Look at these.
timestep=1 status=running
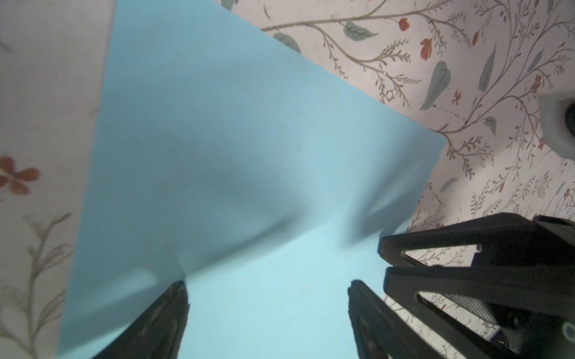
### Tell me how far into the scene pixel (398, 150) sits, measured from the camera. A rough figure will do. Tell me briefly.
Measured from the camera, pixel (398, 150) is 5 inches away.

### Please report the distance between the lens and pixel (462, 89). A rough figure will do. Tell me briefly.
The distance between the lens and pixel (462, 89) is 6 inches.

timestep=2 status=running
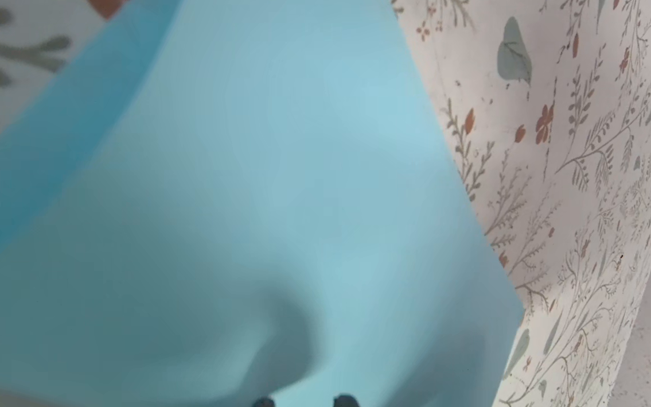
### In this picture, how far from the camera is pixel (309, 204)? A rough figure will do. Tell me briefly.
In camera coordinates, pixel (309, 204) has a depth of 4 inches.

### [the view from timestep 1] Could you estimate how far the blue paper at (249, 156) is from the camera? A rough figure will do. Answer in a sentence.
Relative to the camera, the blue paper at (249, 156) sits at a depth of 4 inches.

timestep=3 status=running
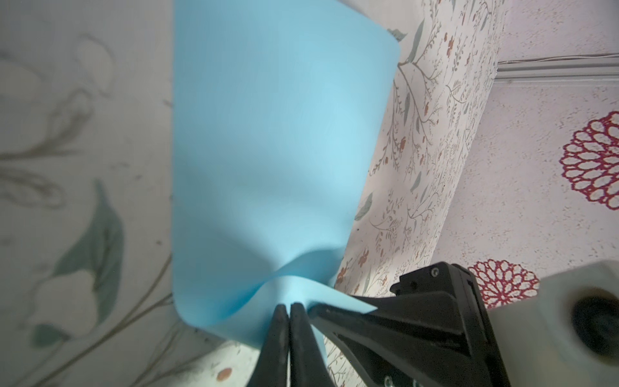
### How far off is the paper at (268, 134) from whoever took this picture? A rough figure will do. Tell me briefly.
The camera depth at the paper at (268, 134) is 3 inches.

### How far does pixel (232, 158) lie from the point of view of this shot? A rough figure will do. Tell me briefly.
The distance between the lens and pixel (232, 158) is 3 inches.

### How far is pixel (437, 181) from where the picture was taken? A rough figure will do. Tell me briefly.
Pixel (437, 181) is at a depth of 13 inches.

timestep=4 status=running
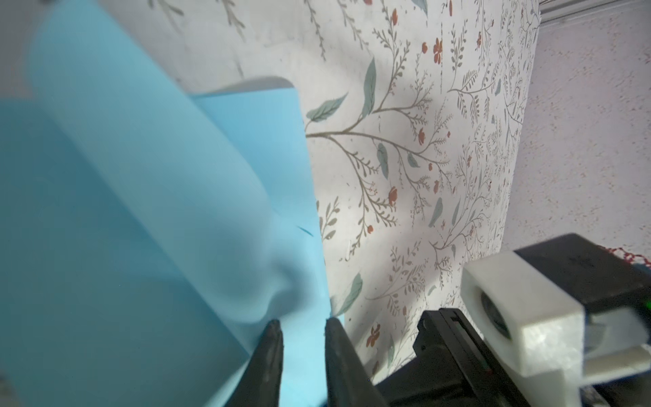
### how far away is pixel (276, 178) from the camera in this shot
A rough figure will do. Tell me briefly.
The depth of pixel (276, 178) is 4 inches.

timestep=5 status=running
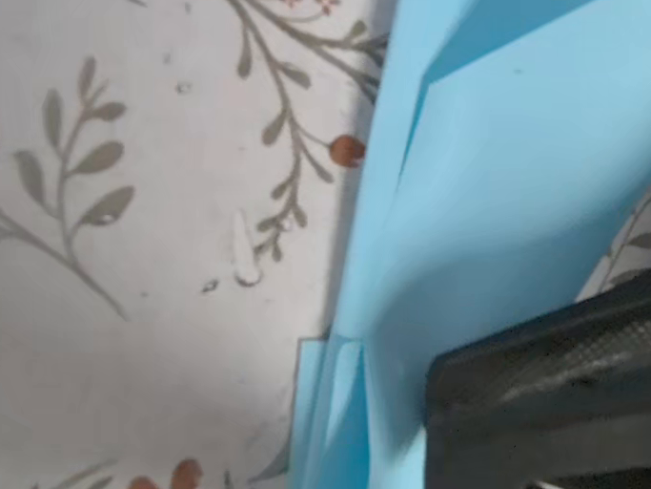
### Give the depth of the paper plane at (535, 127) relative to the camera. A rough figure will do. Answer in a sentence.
The paper plane at (535, 127) is at a depth of 4 inches.

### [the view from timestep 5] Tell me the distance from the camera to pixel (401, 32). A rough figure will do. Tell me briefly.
The distance from the camera to pixel (401, 32) is 4 inches.

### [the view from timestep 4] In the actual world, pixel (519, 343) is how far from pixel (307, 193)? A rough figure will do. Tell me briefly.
The straight-line distance between pixel (519, 343) and pixel (307, 193) is 4 inches.

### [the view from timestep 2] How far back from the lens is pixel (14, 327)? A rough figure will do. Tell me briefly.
The z-distance from the camera to pixel (14, 327) is 2 inches.

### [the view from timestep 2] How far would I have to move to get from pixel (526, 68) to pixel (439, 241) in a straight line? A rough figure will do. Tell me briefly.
The distance separating pixel (526, 68) and pixel (439, 241) is roughly 3 inches.

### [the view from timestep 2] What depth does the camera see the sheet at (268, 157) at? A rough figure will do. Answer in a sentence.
The estimated depth of the sheet at (268, 157) from the camera is 3 inches.

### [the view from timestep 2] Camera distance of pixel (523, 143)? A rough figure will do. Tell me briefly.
Along the camera's viewing axis, pixel (523, 143) is 6 inches out.

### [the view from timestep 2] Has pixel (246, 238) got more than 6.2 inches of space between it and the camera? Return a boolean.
false

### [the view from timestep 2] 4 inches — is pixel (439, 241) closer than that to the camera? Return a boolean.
false

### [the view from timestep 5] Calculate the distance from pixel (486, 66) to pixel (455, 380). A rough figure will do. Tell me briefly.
Pixel (486, 66) and pixel (455, 380) are 2 inches apart.

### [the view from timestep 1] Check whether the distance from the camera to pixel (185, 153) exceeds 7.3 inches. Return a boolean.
false

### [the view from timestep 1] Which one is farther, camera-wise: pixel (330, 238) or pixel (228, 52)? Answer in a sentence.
Seen from the camera, of pixel (330, 238) and pixel (228, 52) the further one is pixel (330, 238).

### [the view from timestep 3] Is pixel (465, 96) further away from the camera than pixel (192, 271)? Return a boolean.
true

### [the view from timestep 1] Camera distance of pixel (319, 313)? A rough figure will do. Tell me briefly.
The camera is separated from pixel (319, 313) by 5 inches.

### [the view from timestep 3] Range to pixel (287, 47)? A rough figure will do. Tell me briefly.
The distance from the camera to pixel (287, 47) is 3 inches.

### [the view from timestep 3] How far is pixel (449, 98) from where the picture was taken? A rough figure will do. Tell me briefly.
Pixel (449, 98) lies at roughly 10 inches from the camera.

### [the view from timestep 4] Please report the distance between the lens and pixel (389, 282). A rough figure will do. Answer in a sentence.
Relative to the camera, pixel (389, 282) sits at a depth of 7 inches.

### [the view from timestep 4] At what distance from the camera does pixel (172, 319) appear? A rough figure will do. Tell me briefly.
Measured from the camera, pixel (172, 319) is 3 inches away.

